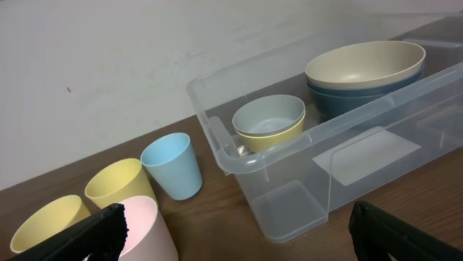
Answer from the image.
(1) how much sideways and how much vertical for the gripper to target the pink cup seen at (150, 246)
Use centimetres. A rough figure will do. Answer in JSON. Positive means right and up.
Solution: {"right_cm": -8, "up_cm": -12}
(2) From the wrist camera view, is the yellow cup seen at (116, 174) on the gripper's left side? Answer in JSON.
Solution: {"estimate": true}
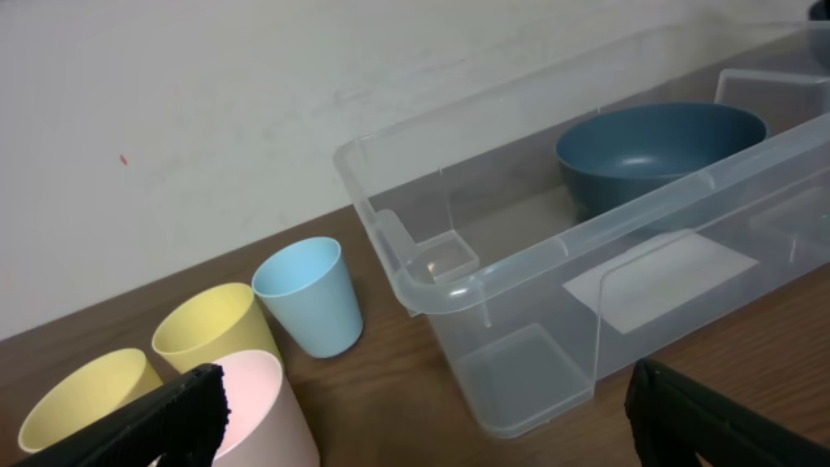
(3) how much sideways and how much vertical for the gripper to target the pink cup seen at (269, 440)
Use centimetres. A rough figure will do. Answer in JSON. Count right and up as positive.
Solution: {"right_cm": -8, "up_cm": -12}
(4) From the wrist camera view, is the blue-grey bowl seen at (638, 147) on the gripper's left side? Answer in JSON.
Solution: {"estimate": false}
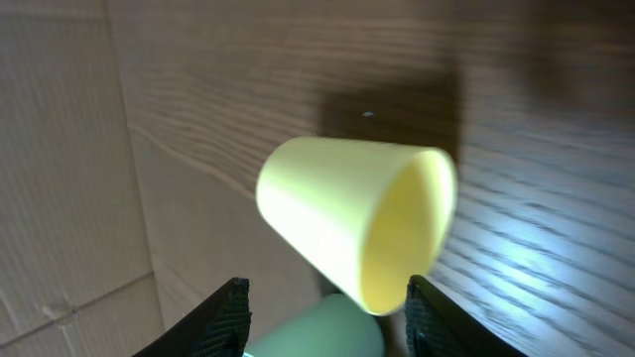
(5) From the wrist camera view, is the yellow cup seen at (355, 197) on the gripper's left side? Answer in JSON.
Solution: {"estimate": false}
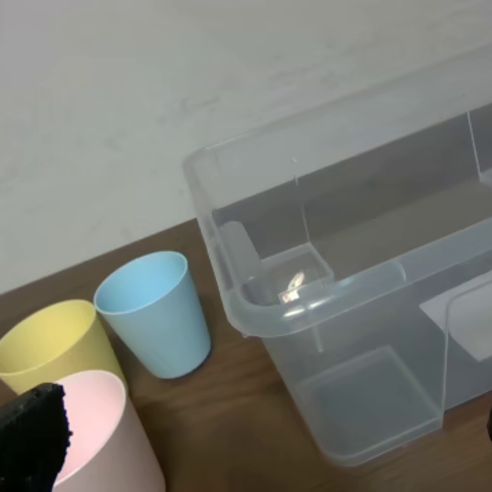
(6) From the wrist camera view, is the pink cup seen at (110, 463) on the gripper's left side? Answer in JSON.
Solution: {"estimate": true}
